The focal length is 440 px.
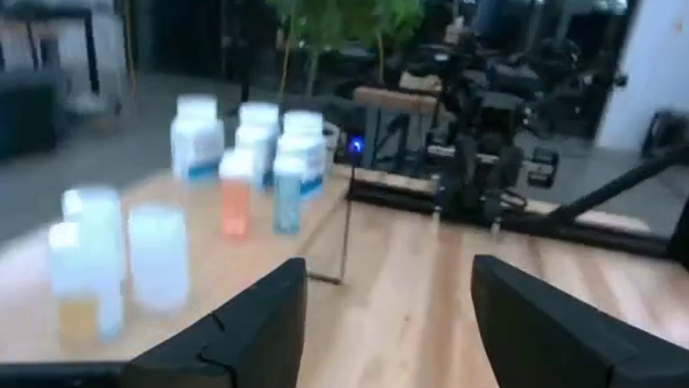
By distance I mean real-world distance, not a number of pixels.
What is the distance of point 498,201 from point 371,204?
9.74 inches

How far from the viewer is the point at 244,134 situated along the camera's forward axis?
22.70 inches

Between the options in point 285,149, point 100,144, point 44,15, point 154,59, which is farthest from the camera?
point 154,59

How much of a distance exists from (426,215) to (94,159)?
2.580 m

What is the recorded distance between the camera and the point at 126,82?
377.4 centimetres

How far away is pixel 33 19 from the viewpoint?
322.9 centimetres

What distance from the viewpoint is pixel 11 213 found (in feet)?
6.625

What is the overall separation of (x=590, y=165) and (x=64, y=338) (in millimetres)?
3832

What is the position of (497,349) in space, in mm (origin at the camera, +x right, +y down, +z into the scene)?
(32, 32, 90)

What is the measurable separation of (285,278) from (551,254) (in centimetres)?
77.0

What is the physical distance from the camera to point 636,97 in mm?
3775

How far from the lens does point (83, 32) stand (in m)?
3.479

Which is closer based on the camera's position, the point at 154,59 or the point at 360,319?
the point at 360,319

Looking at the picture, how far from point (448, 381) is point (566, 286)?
31.1cm

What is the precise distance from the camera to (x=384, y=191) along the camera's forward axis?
0.912m

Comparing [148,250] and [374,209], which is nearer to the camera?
[148,250]

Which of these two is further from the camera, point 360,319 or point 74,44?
point 74,44

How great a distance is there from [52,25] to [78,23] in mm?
195

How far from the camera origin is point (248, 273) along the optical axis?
353 mm

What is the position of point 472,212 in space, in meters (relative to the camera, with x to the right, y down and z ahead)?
(0.240, 0.035, 0.825)

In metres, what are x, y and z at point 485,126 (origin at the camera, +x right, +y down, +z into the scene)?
(0.209, -0.100, 0.656)

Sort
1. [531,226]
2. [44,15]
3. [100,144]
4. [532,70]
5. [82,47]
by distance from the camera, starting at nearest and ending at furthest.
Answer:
[532,70]
[531,226]
[100,144]
[44,15]
[82,47]

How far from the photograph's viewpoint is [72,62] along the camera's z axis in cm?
347.2
